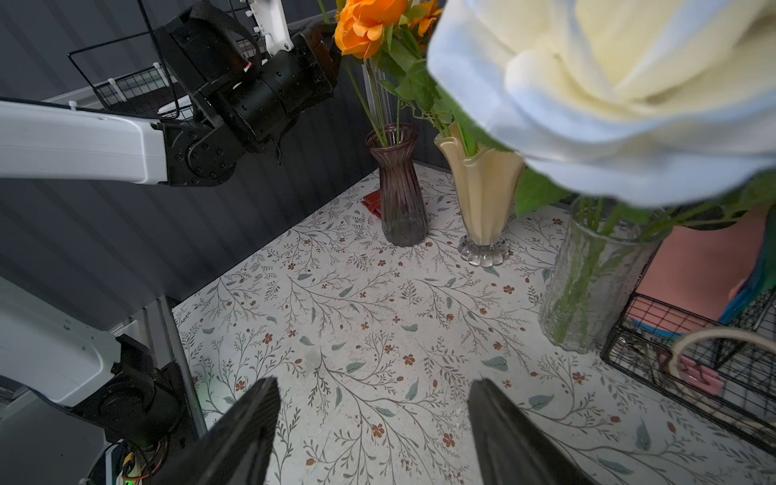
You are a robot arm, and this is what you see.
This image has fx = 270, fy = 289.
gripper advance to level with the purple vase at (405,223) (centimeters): 42.5
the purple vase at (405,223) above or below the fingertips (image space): above
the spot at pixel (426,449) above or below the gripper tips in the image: below
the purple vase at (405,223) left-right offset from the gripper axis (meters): right 0.053
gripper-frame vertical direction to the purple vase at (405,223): down
